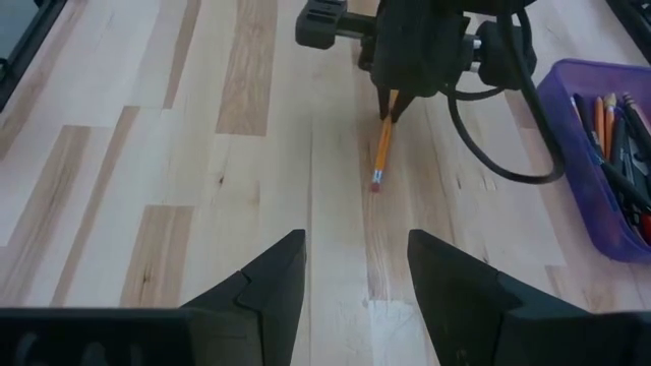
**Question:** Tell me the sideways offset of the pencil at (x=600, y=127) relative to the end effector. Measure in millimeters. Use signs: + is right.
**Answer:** +284

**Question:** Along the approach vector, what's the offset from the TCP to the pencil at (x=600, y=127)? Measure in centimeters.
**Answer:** 26

